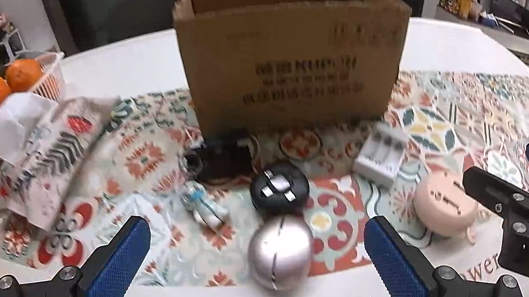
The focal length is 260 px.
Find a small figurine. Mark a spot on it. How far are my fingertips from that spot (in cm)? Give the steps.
Where the fingertips would meet: pixel (256, 212), depth ≈ 13.1 cm
Small figurine: pixel (206, 211), depth ≈ 22.3 cm
Forward = object depth − fingertip depth = 22.3 − 13.1 = 9.2 cm
Right of the fingertips ≈ -4.4 cm
Down from the fingertips ≈ 2.4 cm
Total distance = √(forward² + right² + down²) = √(9.2² + (-4.4)² + 2.4²) = 10.5 cm
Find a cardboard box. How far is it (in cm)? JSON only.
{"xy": [277, 51], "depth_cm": 22.7}
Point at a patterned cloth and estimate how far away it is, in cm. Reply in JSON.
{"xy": [459, 121], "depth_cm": 30.0}
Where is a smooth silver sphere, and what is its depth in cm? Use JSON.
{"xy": [282, 245], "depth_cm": 18.4}
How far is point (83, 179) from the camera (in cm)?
27.7
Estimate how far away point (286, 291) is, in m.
0.184
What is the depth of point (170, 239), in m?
0.222
